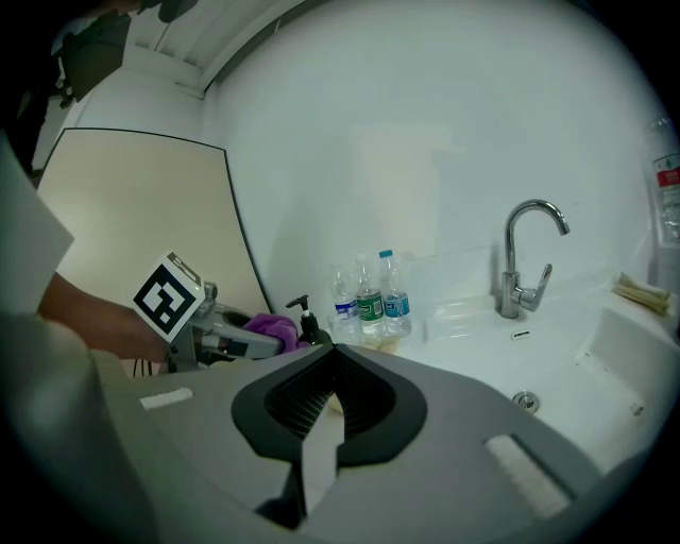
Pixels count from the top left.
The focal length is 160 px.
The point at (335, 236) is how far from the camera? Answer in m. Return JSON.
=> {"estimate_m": 0.506}
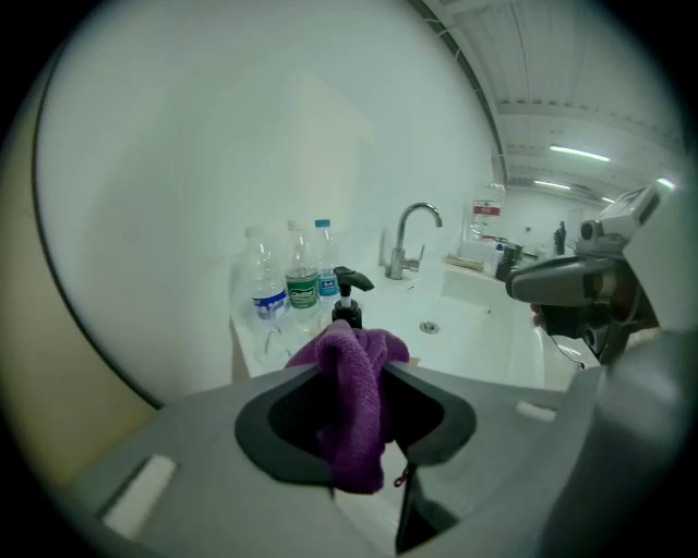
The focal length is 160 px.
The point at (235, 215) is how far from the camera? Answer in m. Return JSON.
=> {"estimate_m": 0.271}
